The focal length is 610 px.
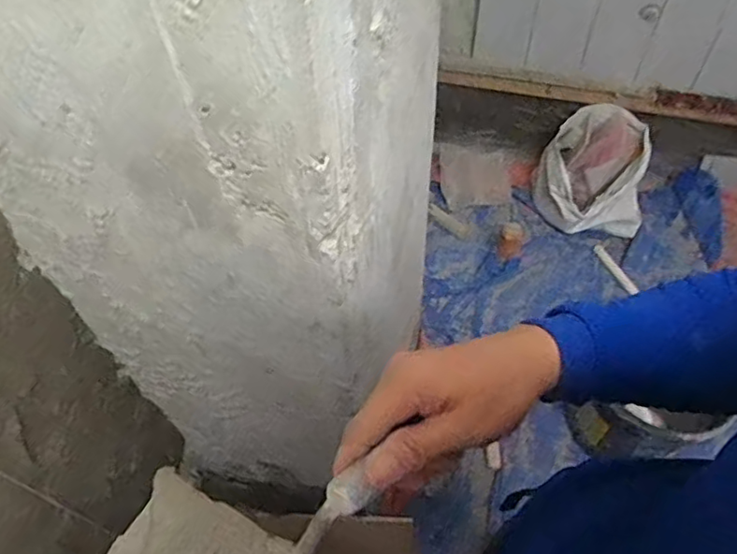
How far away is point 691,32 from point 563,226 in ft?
2.01

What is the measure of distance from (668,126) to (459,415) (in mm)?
1740

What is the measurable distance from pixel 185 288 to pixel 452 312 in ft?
4.01

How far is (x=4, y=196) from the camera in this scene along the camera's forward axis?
1.734ft

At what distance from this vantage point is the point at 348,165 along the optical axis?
44.7cm

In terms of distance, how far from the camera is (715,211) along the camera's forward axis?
6.136ft

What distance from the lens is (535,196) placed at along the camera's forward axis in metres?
1.84

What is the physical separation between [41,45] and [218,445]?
77.0 centimetres

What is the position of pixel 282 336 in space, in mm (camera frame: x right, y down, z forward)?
(-85, 59, 601)

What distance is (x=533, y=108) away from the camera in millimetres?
1886

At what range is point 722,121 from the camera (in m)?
1.72

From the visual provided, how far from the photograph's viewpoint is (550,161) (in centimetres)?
173.9

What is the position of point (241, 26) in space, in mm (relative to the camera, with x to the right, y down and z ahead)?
(-66, -130, 315)

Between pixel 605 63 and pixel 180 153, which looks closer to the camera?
pixel 180 153

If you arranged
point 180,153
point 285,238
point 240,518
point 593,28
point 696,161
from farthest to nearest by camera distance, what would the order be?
point 696,161, point 593,28, point 285,238, point 180,153, point 240,518

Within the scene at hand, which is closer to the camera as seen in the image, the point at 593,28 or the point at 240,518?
the point at 240,518

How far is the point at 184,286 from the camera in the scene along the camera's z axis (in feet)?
1.88

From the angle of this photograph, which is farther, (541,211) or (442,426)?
(541,211)

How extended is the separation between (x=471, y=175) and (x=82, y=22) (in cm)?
181.6

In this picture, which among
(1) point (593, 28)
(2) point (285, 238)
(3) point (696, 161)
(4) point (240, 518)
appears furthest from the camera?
(3) point (696, 161)

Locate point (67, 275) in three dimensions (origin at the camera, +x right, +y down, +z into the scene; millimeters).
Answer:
(-305, -1, 617)

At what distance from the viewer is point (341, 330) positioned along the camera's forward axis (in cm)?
56.4

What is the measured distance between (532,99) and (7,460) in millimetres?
1686
